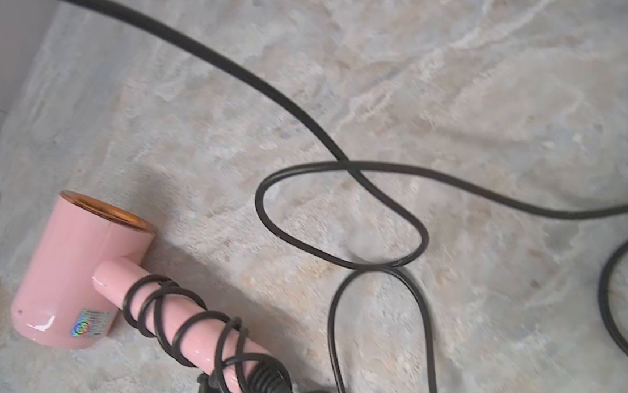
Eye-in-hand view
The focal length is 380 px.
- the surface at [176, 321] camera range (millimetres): 278
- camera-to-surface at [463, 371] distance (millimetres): 212
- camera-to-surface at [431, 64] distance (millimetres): 298
